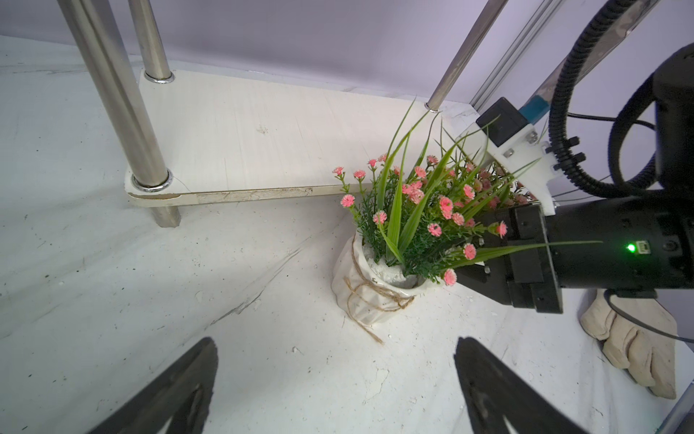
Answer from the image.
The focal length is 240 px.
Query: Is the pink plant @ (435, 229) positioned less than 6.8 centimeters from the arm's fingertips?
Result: No.
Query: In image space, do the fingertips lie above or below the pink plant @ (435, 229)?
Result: Below.
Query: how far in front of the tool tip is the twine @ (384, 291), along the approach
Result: 0.105 meters.
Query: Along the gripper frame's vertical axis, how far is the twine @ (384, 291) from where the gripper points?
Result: Down by 0.071 meters.
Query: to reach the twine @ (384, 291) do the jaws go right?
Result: Yes.
